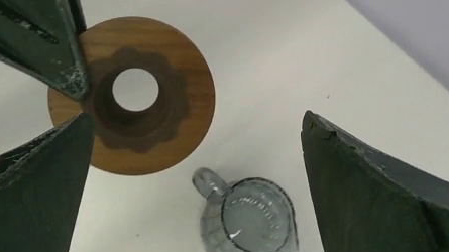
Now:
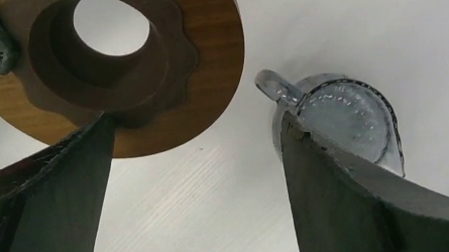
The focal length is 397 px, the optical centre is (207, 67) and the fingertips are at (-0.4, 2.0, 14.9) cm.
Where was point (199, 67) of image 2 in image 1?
[187, 117]
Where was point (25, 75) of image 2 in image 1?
[87, 105]
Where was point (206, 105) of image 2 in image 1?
[184, 144]
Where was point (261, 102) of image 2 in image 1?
[193, 201]
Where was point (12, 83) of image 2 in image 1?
[76, 109]
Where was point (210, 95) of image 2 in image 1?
[188, 137]
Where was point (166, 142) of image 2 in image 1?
[152, 167]
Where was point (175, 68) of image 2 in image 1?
[174, 115]
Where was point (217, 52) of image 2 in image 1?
[199, 110]
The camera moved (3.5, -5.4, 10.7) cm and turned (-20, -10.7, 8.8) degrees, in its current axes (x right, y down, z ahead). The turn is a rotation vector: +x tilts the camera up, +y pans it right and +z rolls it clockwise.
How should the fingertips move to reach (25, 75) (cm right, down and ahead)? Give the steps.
Same point in image 1: (87, 105)
Lens distortion: small
Without the rotation = (87, 105) rotated by (20, 10.7, -8.8) degrees = (160, -22)
Parallax in x = 160 − 25 = 135 px
Pixels from centre = 160 − 207 = -47 px
Depth = (focal length × move right − pixels from centre × move ahead) / parallax = (397 × 3.5 − (-47) × 10.7) / 135 = (1389.5 − (-502.9)) / 135 = 1892.4 / 135 = 14.0 cm
Right of the camera = (x − centre x) × depth / focal length = (25 − 207) × 14.0 / 397 = -6.4 cm
Down from the camera = (y − centre y) × depth / focal length = (75 − 67) × 14.0 / 397 = 0.3 cm
From the fingertips = (right, down, depth) − fingertips = (-6.4, 0.3, 14.0) − (-0.4, 2.0, 14.9) = (-6.0, -1.7, -0.9) cm
Would the fingertips close on that exact spot? no
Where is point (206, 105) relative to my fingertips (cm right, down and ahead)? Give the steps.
Same point in image 1: (184, 144)
Lens distortion: small
Without the rotation = (184, 144) rotated by (20, 10.7, -8.8) degrees = (260, 1)
Parallax in y = 1 − 105 = -104 px
Pixels from centre = 1 − 67 = -66 px
Depth = (focal length × move down − pixels from centre × move ahead) / parallax = (397 × (-5.4) − (-66) × 10.7) / (-104) = (-2143.8 − (-706.2)) / (-104) = -1437.6 / (-104) = 13.8 cm
Right of the camera = (x − centre x) × depth / focal length = (206 − 207) × 13.8 / 397 = 0.0 cm
Down from the camera = (y − centre y) × depth / focal length = (105 − 67) × 13.8 / 397 = 1.3 cm
From the fingertips = (right, down, depth) − fingertips = (0.0, 1.3, 13.8) − (-0.4, 2.0, 14.9) = (0.4, -0.7, -1.1) cm
Would the fingertips close on that exact spot? maybe
